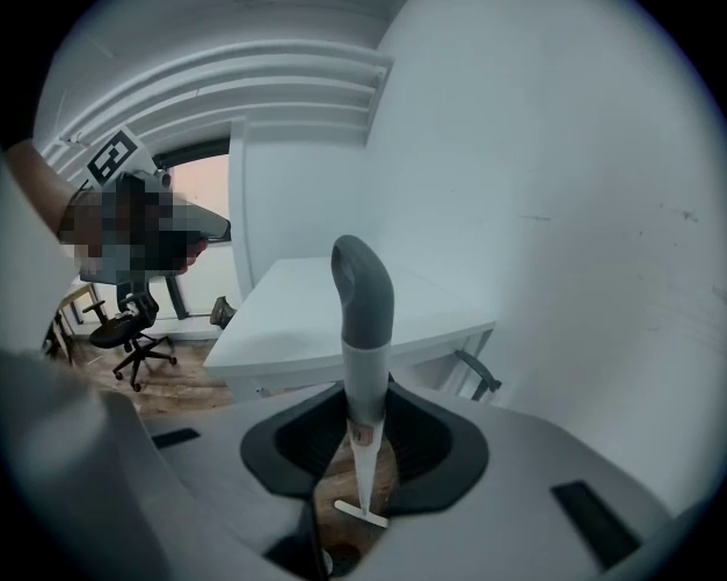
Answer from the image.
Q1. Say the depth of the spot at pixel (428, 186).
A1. That's 57.4 cm.

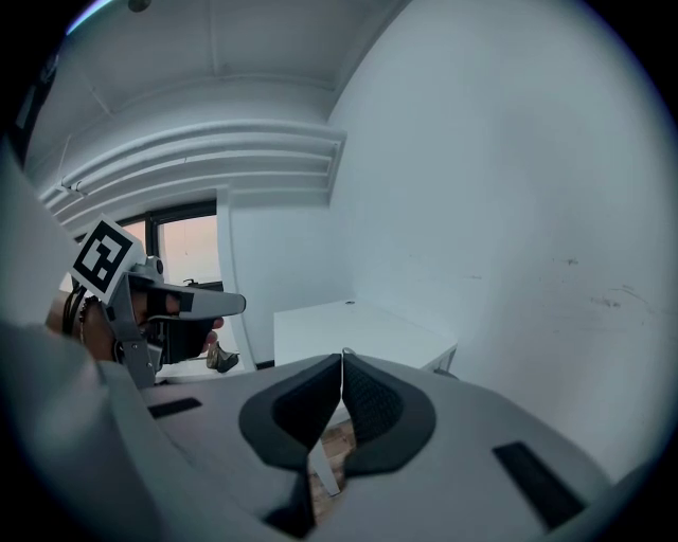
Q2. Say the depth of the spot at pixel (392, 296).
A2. That's 82.4 cm.

